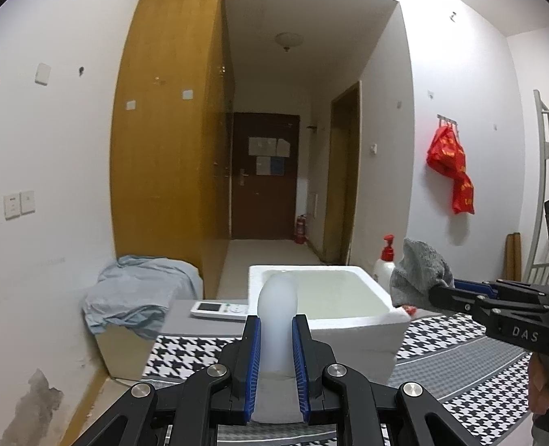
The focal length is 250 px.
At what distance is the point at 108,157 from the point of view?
4.078 feet

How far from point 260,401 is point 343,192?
2.89 m

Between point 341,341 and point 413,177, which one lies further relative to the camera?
point 413,177

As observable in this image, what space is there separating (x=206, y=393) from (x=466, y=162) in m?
2.03

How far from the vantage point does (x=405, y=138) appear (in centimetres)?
143.9

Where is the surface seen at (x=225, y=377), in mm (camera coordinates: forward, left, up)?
(70, 17, -50)

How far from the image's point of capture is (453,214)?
146.4cm

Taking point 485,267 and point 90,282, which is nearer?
point 90,282

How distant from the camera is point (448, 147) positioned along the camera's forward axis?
126.3 centimetres

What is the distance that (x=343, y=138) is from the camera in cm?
280.1

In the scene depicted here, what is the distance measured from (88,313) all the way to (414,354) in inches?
50.38

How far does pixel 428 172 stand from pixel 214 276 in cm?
181.1

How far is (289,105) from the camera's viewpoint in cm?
374.5

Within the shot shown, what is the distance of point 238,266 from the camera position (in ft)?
9.44

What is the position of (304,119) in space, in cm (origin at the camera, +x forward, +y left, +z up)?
(380.4, -47.1, 170.0)

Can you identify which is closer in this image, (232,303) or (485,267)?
(232,303)

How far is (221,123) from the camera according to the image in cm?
228.1

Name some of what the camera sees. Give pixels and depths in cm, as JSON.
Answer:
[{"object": "remote", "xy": [220, 310], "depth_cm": 50.8}, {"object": "white foam box", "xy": [355, 324], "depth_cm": 22.3}, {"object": "cloth", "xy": [416, 274], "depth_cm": 18.5}]
